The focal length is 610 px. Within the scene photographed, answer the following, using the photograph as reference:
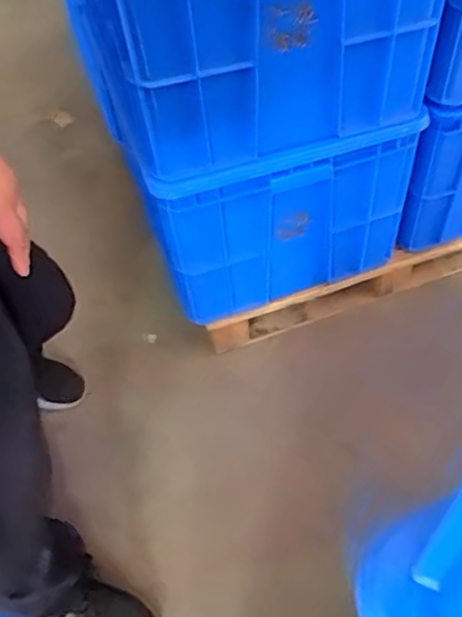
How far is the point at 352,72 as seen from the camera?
2.988 ft

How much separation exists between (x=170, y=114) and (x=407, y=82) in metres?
0.39

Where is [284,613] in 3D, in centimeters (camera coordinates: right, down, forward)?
(9.9, 55.3, 111.6)

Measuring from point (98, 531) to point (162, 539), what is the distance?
0.12m

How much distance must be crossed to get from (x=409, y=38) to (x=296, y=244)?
1.391 feet

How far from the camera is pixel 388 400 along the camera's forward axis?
132.8cm

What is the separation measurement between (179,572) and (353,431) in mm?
449

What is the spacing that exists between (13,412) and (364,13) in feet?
2.28

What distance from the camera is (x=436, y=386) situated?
1.32 meters

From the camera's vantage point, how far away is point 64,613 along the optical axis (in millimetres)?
1055

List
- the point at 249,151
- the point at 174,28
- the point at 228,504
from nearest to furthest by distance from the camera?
the point at 174,28, the point at 249,151, the point at 228,504

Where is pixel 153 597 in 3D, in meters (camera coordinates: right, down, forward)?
(-0.136, 0.522, 1.138)

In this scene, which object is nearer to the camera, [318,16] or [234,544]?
[318,16]

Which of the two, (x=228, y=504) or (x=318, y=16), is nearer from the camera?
(x=318, y=16)

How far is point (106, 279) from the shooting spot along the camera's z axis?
1519 mm

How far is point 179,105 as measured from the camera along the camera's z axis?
0.88m

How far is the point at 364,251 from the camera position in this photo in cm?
126.2

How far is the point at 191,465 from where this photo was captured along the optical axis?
51.78 inches

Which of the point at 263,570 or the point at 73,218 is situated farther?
the point at 73,218

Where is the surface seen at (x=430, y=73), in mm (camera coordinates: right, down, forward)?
(334, -392, 994)

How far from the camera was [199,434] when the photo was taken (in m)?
1.36

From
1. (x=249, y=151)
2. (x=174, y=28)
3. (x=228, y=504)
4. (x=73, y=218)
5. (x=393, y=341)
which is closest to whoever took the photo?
(x=174, y=28)

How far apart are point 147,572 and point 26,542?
421 mm
